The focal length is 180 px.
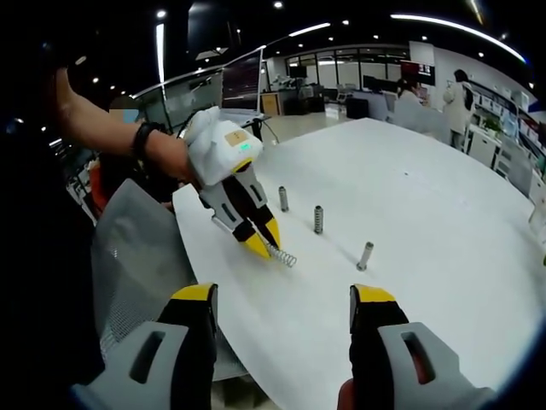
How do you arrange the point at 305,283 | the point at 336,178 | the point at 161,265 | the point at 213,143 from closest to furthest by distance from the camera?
the point at 213,143 < the point at 305,283 < the point at 161,265 < the point at 336,178

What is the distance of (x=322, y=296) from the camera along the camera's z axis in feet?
0.765

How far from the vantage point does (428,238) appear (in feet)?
0.865

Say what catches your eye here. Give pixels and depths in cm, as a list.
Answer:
- bare pin (366, 254): 23.1 cm

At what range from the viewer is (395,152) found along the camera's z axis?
56.0cm

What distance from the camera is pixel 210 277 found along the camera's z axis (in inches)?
11.09

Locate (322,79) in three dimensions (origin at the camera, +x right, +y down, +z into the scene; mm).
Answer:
(1393, -4230, 4741)

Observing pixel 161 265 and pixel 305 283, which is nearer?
pixel 305 283

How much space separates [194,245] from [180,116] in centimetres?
621.4

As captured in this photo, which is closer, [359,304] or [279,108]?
[359,304]

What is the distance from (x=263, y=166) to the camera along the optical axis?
1.896 feet

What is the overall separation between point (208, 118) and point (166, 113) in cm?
643.7

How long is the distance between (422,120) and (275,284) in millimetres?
1340

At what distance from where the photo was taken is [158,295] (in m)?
0.213

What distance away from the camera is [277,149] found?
671 millimetres

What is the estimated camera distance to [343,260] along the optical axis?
0.273 meters

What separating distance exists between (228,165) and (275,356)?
0.768 ft

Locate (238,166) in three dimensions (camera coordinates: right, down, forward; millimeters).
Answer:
(-42, -42, 177)
